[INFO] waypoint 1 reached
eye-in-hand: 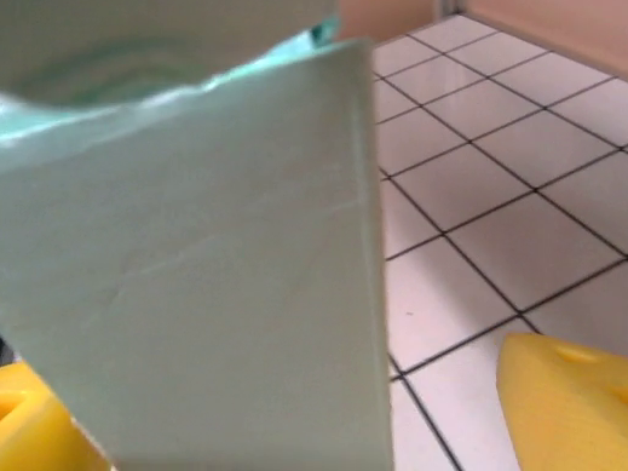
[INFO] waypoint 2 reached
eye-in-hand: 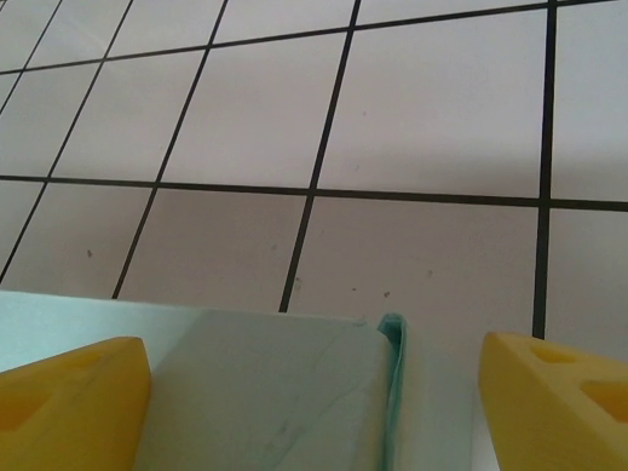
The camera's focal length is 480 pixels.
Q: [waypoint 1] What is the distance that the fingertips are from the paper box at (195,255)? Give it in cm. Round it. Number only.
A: 5
